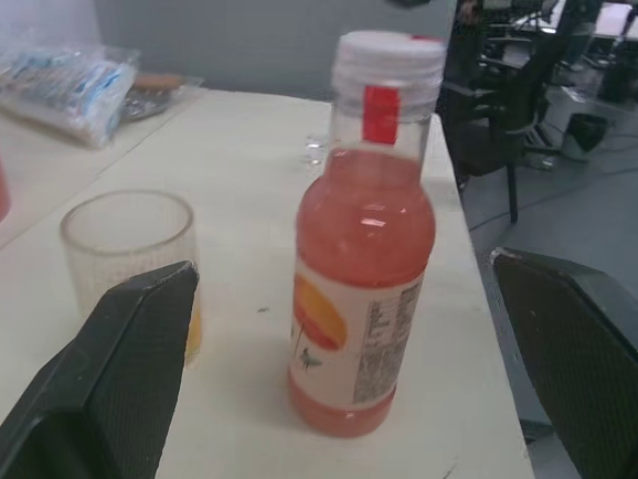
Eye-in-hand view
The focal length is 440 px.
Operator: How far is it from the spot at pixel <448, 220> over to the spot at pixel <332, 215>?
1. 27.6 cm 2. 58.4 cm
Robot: 1. 27.6 cm
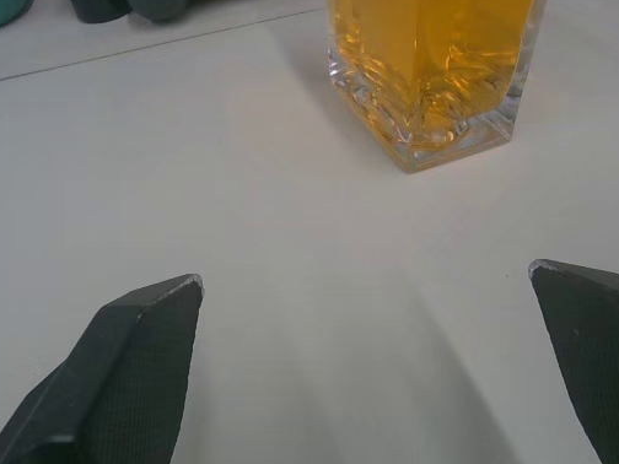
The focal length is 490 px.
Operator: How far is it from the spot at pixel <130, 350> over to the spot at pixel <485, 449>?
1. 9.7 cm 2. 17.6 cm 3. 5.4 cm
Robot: 1. 9.7 cm
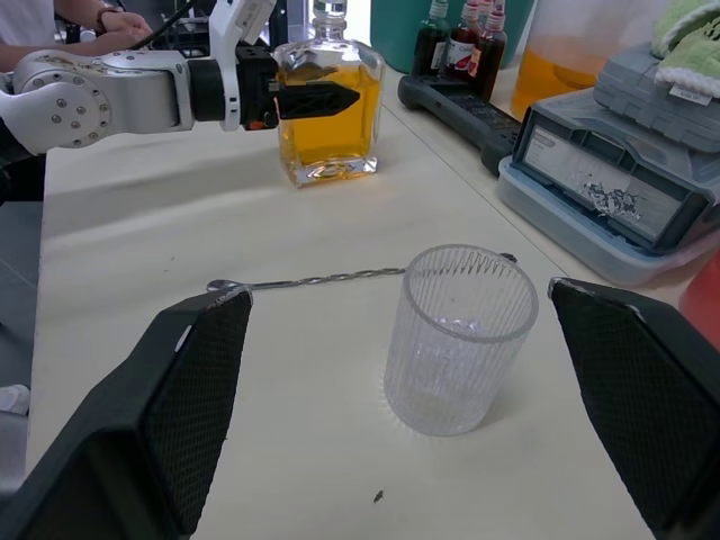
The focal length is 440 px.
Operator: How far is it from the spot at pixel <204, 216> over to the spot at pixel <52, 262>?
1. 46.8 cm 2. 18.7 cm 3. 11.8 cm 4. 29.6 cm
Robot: 3. 11.8 cm
